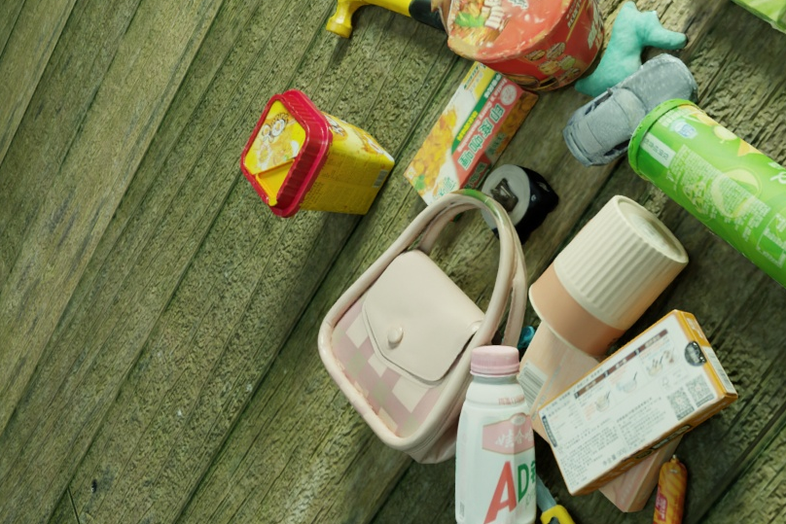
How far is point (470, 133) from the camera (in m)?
0.88
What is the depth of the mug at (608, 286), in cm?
72.8
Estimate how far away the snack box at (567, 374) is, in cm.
73.5
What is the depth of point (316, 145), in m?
0.91
